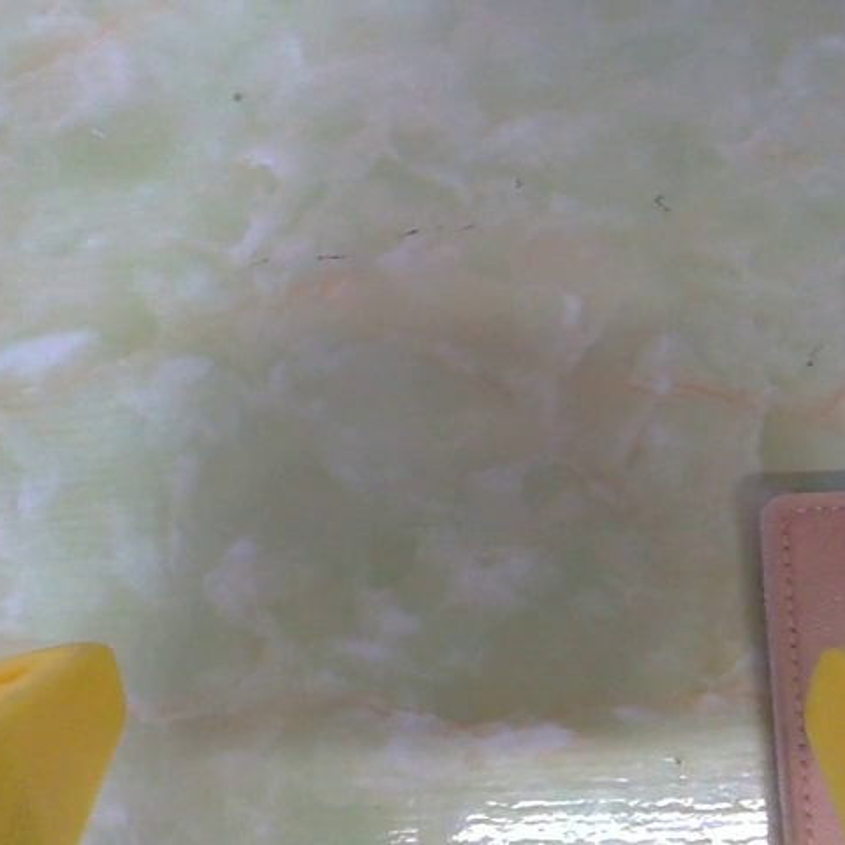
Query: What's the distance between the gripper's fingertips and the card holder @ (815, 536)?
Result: Looks like 7.8 cm.
